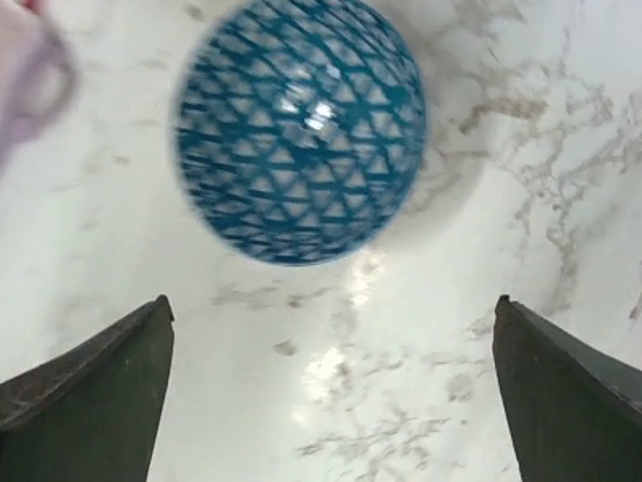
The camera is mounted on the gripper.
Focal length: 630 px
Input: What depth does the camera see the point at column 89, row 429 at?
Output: 10.1 cm
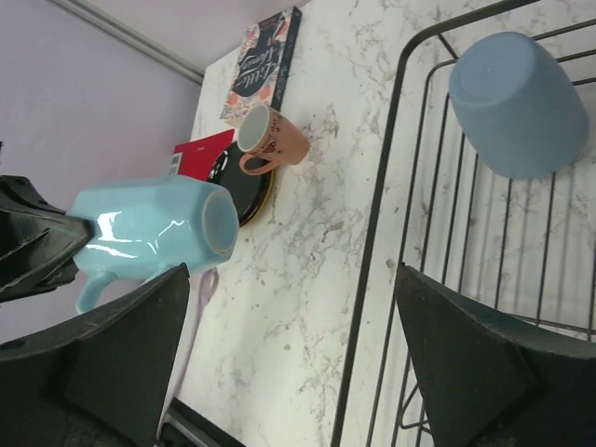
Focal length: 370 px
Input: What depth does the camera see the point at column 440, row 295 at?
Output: 10.7 cm
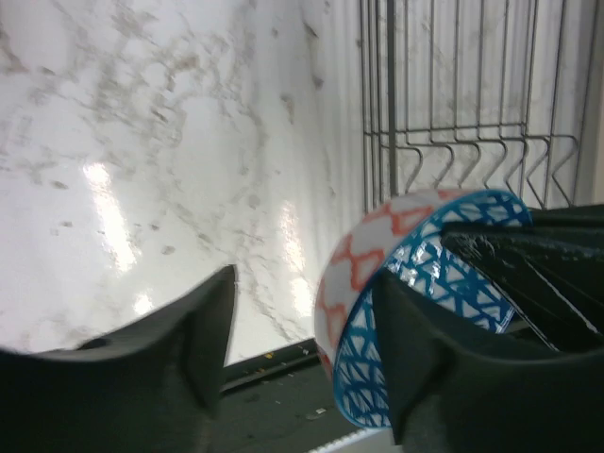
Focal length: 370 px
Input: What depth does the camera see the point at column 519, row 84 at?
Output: 43.5 cm
